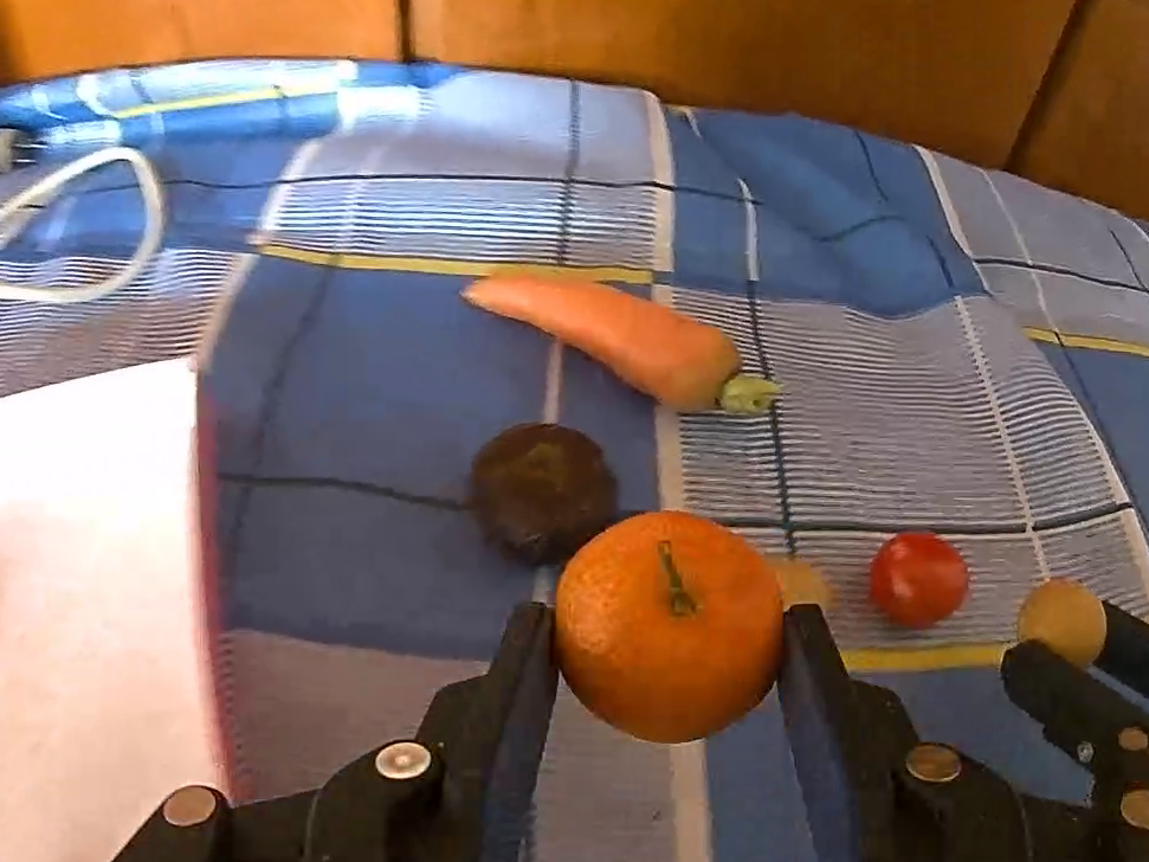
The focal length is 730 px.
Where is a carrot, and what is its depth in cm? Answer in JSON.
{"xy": [672, 356], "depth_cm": 23.5}
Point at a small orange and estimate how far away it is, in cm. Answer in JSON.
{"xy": [666, 602], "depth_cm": 10.7}
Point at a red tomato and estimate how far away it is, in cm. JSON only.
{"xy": [916, 580], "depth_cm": 19.8}
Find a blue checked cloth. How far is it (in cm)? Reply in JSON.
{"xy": [1008, 367], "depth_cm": 27.2}
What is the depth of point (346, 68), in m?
0.337
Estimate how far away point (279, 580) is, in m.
0.182
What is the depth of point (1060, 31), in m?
0.349
